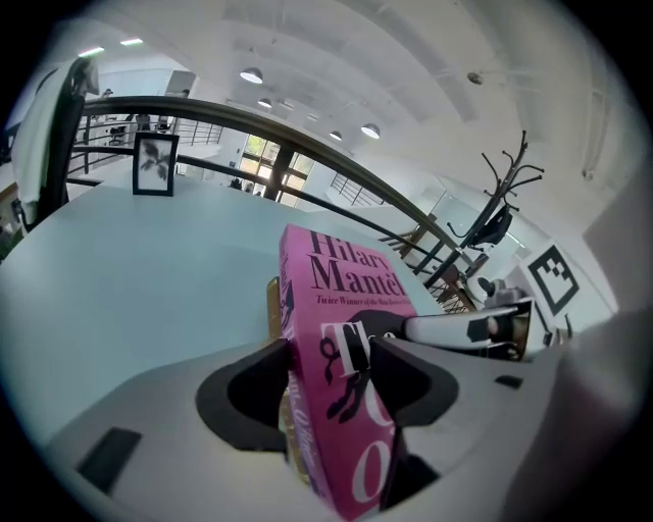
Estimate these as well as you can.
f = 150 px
### Point to the pink book, then give the depth in centimeters. Format: JSON
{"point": [347, 297], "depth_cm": 13.8}

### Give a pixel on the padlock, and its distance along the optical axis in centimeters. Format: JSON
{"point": null, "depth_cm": null}

